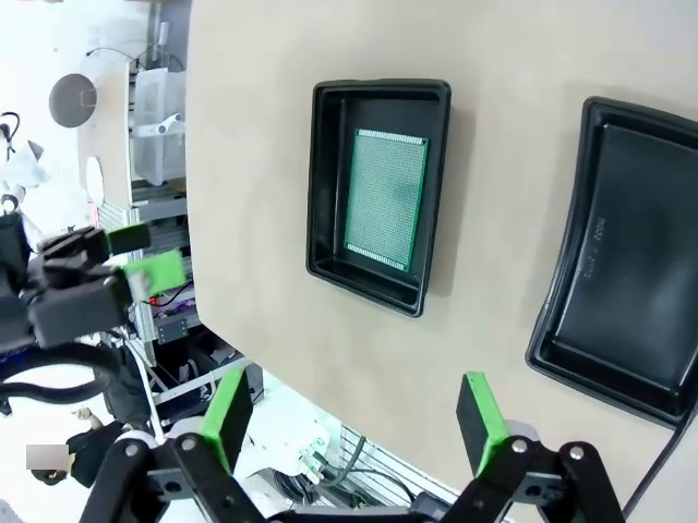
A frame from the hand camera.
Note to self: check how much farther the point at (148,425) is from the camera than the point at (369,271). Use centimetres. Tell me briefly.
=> by 128.2 cm
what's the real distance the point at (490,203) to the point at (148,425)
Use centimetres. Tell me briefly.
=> approx 194.2 cm
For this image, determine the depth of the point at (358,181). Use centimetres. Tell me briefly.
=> 36.5 cm from the camera.
